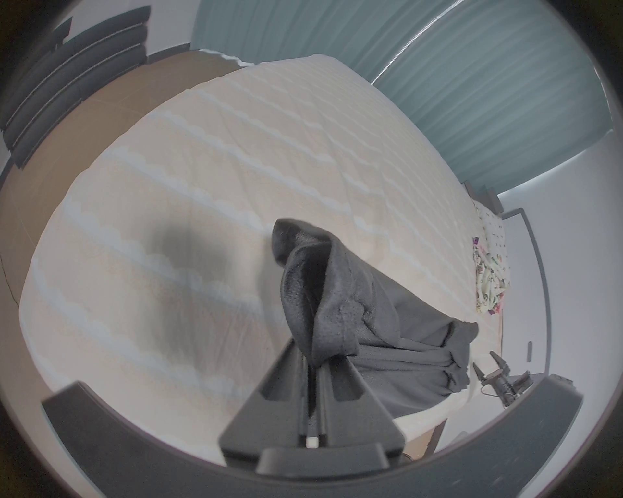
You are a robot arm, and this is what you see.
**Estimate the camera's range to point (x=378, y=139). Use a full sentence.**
Point (x=378, y=139) sits 376 mm from the camera.

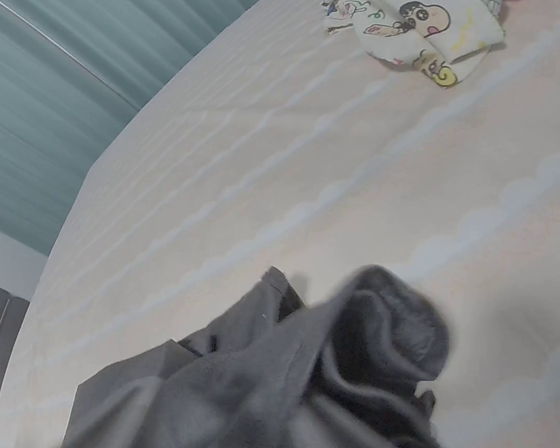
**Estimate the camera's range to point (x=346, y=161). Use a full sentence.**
Point (x=346, y=161) sits 204 mm from the camera.

